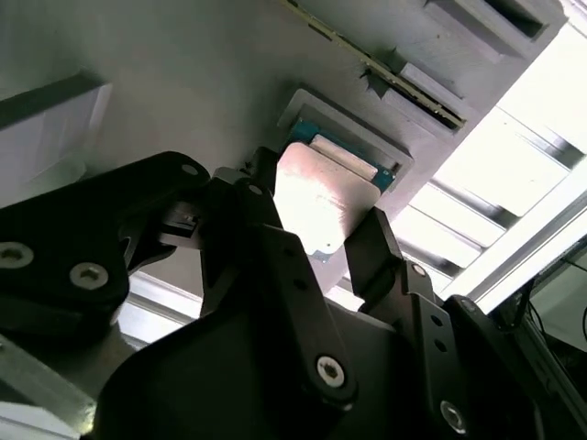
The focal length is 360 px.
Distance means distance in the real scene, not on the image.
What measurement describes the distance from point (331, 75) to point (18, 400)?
5.41 inches

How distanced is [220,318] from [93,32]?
0.431 feet

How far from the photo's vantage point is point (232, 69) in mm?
147

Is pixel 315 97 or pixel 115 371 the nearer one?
pixel 115 371

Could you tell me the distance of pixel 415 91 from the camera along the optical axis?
0.126 metres

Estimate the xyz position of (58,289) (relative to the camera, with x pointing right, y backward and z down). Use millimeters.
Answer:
(-40, -61, 12)

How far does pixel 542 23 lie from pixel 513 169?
75mm

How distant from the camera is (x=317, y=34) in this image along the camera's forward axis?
0.139 metres

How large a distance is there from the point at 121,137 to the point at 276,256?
116 millimetres

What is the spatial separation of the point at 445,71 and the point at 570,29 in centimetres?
5.0

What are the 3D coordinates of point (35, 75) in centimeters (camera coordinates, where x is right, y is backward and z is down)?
(-10.8, -15.1, -6.0)

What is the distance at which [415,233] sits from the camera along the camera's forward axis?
194 millimetres

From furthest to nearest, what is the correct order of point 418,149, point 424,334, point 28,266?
point 418,149
point 424,334
point 28,266

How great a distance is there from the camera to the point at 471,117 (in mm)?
152

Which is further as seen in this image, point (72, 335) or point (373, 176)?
point (373, 176)

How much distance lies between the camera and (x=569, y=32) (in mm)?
141

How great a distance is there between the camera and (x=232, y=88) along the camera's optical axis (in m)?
0.151

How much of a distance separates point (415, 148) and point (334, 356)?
11.7 cm

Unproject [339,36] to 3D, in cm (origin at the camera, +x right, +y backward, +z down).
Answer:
(1.7, -13.0, -6.5)

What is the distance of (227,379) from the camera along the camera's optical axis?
64 millimetres

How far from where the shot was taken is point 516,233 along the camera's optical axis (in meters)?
0.192

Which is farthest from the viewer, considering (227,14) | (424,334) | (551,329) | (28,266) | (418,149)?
(551,329)

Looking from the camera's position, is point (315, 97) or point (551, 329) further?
point (551, 329)
